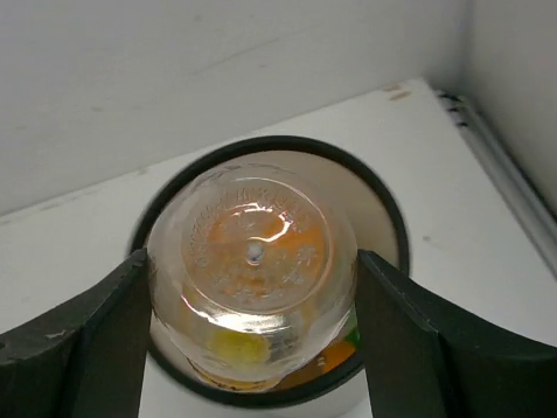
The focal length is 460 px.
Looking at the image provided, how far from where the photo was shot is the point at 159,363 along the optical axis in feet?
0.93

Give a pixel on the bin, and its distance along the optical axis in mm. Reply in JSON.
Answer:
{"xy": [377, 187], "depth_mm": 317}

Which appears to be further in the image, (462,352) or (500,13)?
(500,13)

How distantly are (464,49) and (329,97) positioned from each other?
0.20 m

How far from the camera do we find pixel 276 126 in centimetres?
68.0

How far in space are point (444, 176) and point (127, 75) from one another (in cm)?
41.6

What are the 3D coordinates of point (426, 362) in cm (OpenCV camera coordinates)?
(2.6, 2.7, 8.4)

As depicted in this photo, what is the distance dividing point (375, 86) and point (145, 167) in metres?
0.36

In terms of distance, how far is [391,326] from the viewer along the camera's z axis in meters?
0.10

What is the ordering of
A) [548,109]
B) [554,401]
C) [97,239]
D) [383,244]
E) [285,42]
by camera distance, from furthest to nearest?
[97,239] > [285,42] > [548,109] > [383,244] > [554,401]

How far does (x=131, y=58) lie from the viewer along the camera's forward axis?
53.7cm

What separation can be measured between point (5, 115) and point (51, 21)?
0.15 meters

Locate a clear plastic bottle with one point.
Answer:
[252, 245]

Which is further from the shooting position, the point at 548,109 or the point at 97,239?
the point at 97,239

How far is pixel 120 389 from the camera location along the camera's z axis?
0.349 ft

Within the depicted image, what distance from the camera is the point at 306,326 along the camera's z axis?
0.440ft

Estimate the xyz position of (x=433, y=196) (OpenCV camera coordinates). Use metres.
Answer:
(0.192, -0.015, 0.576)

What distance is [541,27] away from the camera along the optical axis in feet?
1.55

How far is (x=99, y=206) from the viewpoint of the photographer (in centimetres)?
67.0
